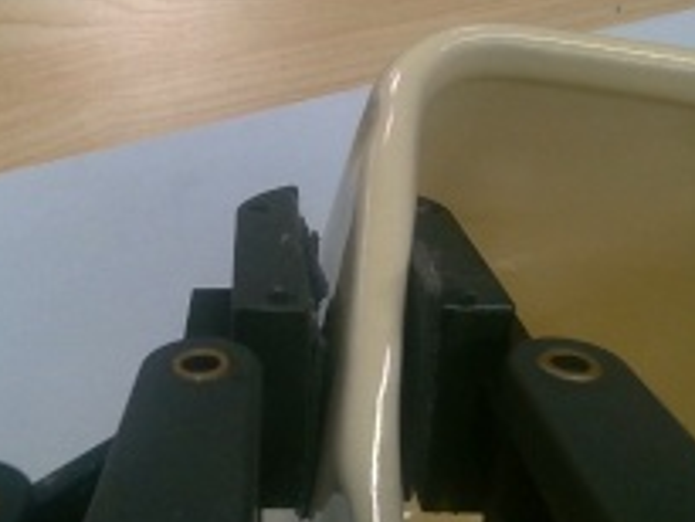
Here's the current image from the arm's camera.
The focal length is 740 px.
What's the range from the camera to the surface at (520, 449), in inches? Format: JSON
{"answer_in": 2.8}
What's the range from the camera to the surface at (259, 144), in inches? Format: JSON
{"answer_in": 8.8}
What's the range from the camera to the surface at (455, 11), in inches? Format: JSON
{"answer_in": 12.0}
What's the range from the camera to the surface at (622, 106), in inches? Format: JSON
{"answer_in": 3.6}
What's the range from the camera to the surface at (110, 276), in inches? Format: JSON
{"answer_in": 7.5}
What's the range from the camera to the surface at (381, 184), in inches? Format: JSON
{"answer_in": 2.9}
